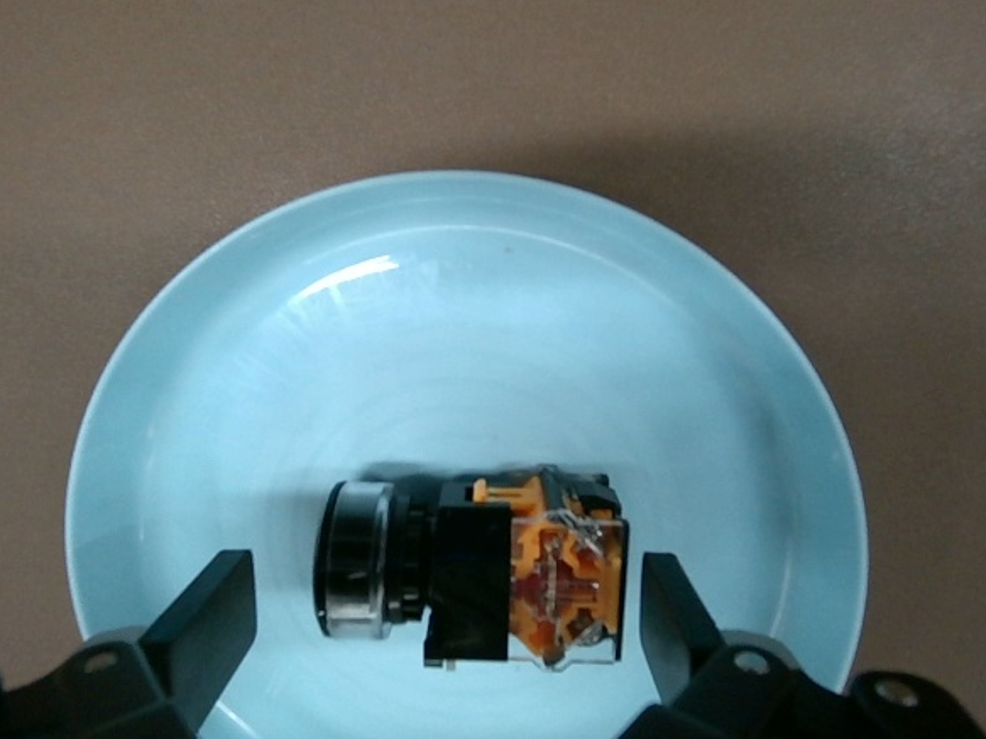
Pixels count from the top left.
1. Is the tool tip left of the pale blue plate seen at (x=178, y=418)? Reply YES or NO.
NO.
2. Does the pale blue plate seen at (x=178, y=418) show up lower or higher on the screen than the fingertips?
In the image, the pale blue plate seen at (x=178, y=418) appears higher than the fingertips.
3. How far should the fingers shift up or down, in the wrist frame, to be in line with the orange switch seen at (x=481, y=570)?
Measured in the wrist cam image, the orange switch seen at (x=481, y=570)'s vertical distance from the end effector's aim line is 16 mm up.
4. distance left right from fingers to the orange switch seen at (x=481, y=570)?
For the fingers to line up with the orange switch seen at (x=481, y=570), the hand should shift 9 mm right.
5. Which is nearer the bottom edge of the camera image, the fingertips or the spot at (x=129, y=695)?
The spot at (x=129, y=695) is closer to the bottom edge than the fingertips.
